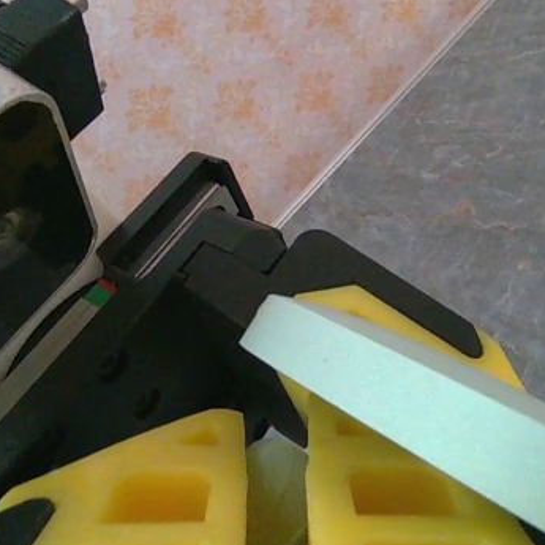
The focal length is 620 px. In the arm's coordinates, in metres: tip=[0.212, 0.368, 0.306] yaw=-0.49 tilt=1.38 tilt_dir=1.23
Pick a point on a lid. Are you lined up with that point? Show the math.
Lid: pixel (481, 430)
Spot straight below the gripper: (280, 429)
Error right in the picture ≈ 0.035 m
Error up in the picture ≈ -0.019 m
Picture right, in the arm's axes = (cos(yaw), sin(yaw)) = (cos(-0.49), sin(-0.49)) = (0.882, -0.471)
Picture up, in the arm's axes = (-sin(yaw), cos(yaw)) = (0.471, 0.882)
Move = error right × picture right + error up × picture up = 0.035 × (0.882, -0.471) + (-0.019) × (0.471, 0.882) = (0.022, -0.033) m
New position = tip + move = (0.212, 0.368) + (0.022, -0.033) = (0.234, 0.335) m
Distance to move = √(0.022² + (-0.033)²) = 0.040 m
Lined up (within 0.02 m)? 0.040 ≥ 0.02, so no
